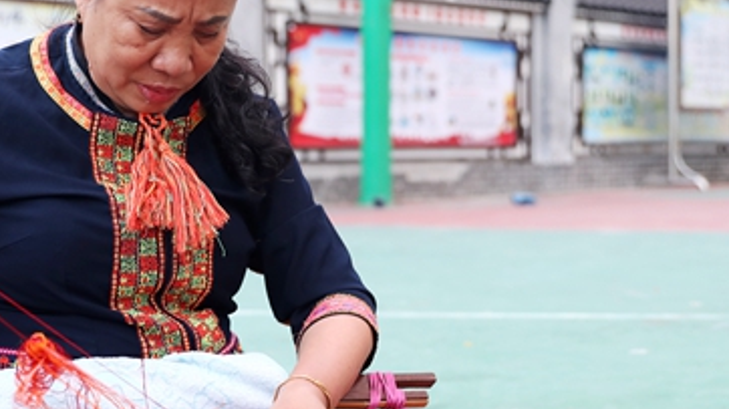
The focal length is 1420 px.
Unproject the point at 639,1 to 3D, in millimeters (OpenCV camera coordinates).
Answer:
(3290, -2441, 17369)

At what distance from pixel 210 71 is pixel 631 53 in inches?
619

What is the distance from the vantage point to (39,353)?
5.97 ft

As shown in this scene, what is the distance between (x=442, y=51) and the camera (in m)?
14.8

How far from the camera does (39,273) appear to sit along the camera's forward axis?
1.92 metres

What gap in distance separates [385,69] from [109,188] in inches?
431

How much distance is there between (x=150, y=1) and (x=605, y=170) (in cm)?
1543

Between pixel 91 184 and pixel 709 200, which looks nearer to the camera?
pixel 91 184

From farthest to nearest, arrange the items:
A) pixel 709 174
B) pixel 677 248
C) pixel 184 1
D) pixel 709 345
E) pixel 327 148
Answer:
pixel 709 174
pixel 327 148
pixel 677 248
pixel 709 345
pixel 184 1

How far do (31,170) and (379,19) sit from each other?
1110 cm

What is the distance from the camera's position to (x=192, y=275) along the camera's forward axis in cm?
203

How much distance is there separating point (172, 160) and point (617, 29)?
15.6 m

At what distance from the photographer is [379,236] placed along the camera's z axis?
9.50m

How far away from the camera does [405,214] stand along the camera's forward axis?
12.2m

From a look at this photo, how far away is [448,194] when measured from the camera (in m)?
14.9

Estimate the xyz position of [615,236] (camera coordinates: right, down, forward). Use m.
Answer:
(1.58, 0.21, 9.09)

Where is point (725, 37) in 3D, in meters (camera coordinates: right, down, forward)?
(4.42, -2.05, 17.81)

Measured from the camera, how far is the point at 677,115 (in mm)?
17431

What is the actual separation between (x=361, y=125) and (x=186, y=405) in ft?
38.9

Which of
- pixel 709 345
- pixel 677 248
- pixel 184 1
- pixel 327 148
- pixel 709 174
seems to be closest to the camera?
pixel 184 1

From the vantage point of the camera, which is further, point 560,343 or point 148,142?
point 560,343

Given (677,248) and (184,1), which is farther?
(677,248)

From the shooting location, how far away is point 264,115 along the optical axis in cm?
210
